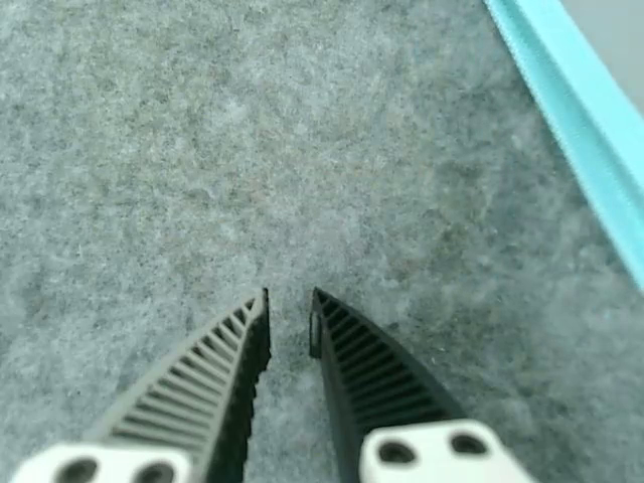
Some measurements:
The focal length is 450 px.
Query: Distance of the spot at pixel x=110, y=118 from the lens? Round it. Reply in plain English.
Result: The depth of the spot at pixel x=110, y=118 is 6 inches.
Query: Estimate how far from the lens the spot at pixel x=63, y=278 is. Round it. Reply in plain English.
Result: The spot at pixel x=63, y=278 appears at a camera distance of 6 inches.
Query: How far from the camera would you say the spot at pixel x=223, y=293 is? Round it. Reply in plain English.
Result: The range from the camera to the spot at pixel x=223, y=293 is 6 inches.
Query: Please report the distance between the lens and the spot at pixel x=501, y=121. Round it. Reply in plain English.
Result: The distance between the lens and the spot at pixel x=501, y=121 is 7 inches.
